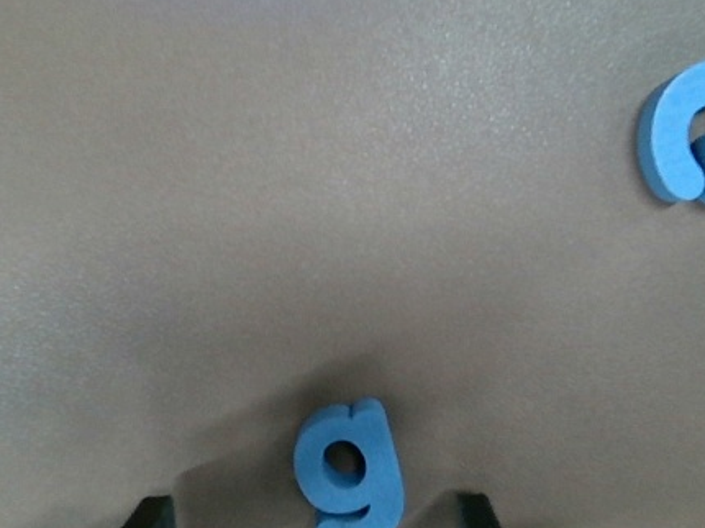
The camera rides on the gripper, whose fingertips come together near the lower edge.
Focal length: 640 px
Give me the side offset to the small blue letter at (359, 505), measured from the fingertips. Answer in cm. Number only. Count right as positive. 1.1
wrist camera vertical offset from the tool axis to the small blue letter at (359, 505)
Answer in cm. Number only. Positive means down. -1.2
distance camera the small blue letter at (359, 505)
Answer in cm. Number only. 14.4
